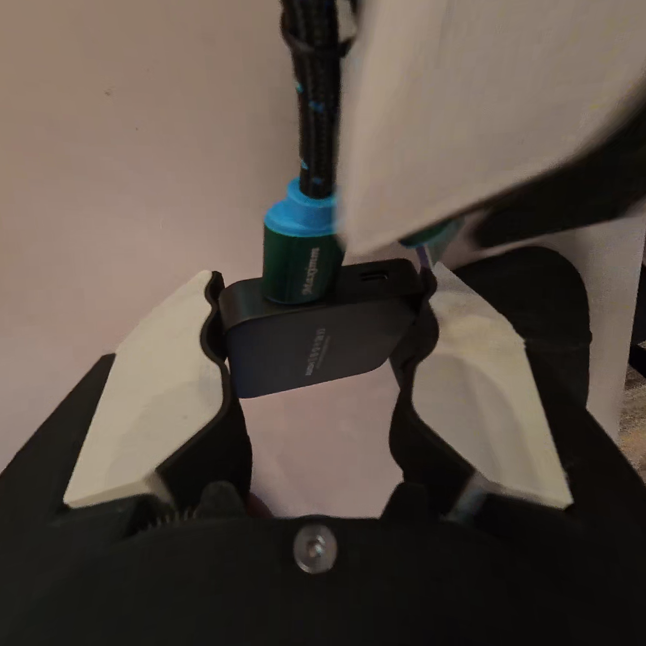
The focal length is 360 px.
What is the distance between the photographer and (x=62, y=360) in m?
0.230

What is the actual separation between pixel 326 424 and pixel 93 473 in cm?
23.7

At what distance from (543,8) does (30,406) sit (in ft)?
1.057

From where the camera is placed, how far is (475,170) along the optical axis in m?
0.031

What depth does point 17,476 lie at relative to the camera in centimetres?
6.3

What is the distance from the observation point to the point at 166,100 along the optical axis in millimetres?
154

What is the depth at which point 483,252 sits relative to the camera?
0.707ft

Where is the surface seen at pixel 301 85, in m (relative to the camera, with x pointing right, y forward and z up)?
(-0.003, 0.053, 0.037)

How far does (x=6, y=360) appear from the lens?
0.744 feet

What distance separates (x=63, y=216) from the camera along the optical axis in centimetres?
17.9

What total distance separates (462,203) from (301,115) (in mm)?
35

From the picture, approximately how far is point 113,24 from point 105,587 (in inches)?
7.40

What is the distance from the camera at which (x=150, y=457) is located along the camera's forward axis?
6.6 centimetres

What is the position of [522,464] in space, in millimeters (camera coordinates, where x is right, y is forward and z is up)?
(35, 66, -24)

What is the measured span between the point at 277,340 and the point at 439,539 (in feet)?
0.210

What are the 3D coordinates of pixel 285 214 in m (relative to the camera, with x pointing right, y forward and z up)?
(-0.008, 0.073, 0.023)

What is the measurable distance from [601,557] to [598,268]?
0.232m

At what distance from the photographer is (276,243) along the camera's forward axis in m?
0.077
